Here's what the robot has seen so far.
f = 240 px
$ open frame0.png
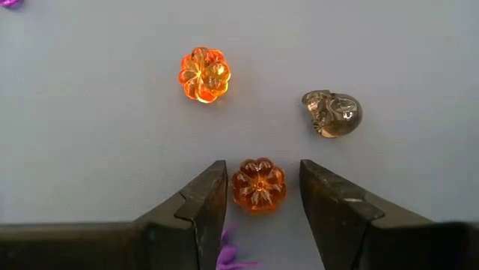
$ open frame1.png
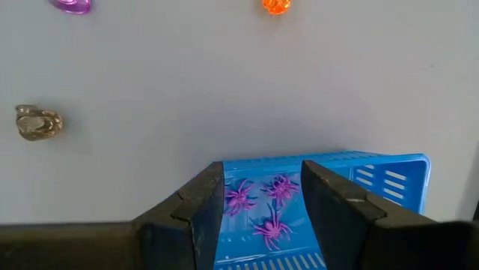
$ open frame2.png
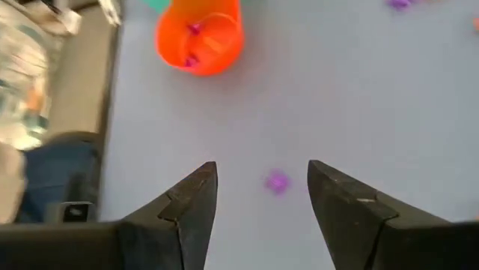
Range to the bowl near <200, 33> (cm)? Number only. 34.9
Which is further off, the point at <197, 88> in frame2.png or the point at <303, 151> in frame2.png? point at <197, 88> in frame2.png
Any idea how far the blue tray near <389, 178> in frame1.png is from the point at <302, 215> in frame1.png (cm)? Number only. 7.4
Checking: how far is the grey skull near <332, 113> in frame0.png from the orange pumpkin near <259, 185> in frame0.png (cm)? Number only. 4.2
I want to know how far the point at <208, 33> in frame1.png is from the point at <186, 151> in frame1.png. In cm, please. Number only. 8.4
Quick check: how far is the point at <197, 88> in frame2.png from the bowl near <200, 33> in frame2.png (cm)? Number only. 8.1
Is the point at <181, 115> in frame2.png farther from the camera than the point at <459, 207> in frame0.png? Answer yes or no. Yes.
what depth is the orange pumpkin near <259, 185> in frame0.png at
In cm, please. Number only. 10.0
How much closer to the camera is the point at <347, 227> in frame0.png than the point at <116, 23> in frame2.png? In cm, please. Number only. 35.2
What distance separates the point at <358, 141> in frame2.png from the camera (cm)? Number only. 25.4
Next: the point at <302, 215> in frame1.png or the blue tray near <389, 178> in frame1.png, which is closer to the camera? blue tray near <389, 178> in frame1.png
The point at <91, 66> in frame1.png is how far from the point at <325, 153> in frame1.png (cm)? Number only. 18.3
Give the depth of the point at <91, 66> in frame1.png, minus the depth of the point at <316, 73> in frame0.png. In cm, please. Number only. 4.2
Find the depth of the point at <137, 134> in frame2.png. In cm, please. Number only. 35.7
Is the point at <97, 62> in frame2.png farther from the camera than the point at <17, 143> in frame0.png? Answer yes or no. Yes.
